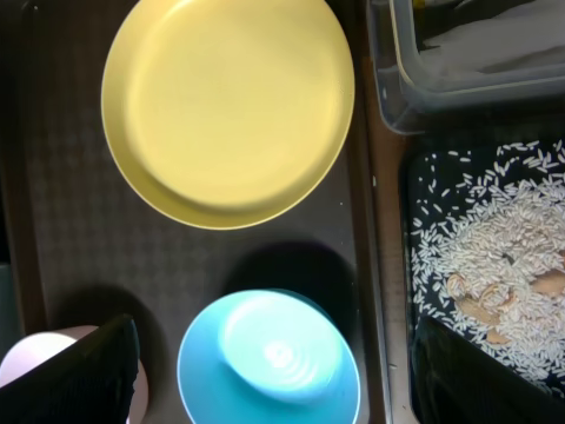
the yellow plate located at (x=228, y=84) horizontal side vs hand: left
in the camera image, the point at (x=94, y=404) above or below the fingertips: below
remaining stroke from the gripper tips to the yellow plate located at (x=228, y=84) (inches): 9
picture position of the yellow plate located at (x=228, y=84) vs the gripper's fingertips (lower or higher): higher
